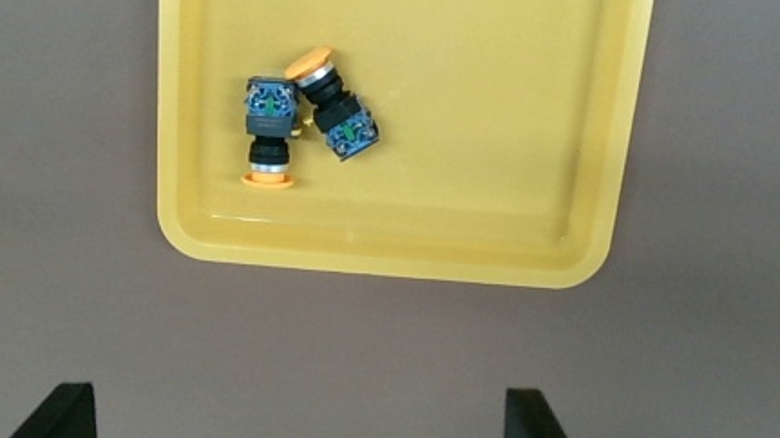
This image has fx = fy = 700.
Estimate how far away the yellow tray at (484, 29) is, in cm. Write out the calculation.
Real size ≈ 33.2 cm
Edges: (159, 69), (632, 106)
Apparent size = √((632 - 159)² + (106 - 69)²) = 474 px
Depth = focal length × real size / apparent size = 700 × 33.2 / 474 = 49.0 cm
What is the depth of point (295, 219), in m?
0.544
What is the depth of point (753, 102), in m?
0.510
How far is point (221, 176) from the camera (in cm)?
53.7
